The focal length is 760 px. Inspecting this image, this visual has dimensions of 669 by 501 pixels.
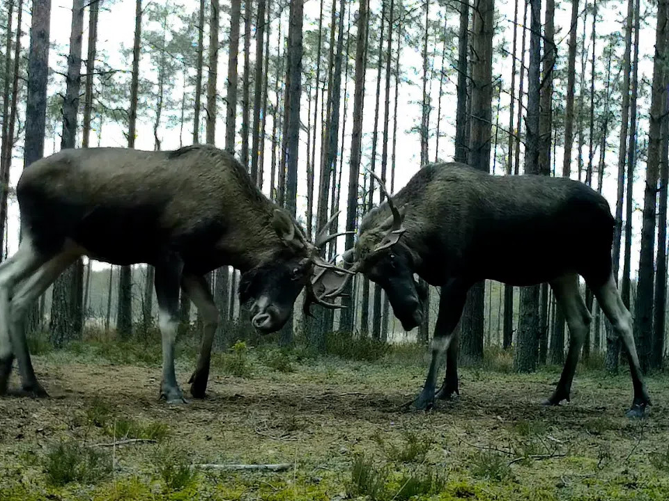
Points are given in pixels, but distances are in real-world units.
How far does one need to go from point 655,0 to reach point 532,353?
37.0 ft

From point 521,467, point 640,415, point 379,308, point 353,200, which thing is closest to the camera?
point 521,467

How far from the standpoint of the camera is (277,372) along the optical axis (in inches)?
460

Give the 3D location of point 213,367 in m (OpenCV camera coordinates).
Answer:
(-1.78, 1.72, 11.23)

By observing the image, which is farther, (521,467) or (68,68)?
(68,68)

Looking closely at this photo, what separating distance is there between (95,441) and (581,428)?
408 centimetres

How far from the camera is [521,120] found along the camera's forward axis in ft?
85.7

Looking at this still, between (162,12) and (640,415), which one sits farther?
(162,12)

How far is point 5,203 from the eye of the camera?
69.6ft

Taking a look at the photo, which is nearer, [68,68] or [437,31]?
[68,68]

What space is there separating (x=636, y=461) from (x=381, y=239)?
11.6 feet

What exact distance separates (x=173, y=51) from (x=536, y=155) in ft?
77.9

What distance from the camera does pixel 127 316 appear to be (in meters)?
18.8

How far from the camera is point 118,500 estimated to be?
3.82 metres

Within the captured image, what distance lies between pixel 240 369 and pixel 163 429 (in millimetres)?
5327

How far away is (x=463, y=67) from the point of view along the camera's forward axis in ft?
47.6

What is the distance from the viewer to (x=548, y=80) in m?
17.0

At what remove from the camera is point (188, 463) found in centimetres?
452

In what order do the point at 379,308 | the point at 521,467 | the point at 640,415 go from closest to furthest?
the point at 521,467, the point at 640,415, the point at 379,308

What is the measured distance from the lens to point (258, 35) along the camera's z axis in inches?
887

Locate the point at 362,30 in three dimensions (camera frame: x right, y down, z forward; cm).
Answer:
(72, -561, 1950)

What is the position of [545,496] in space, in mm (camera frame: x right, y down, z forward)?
(1157, 1352, 4194)

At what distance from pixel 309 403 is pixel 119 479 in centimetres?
397
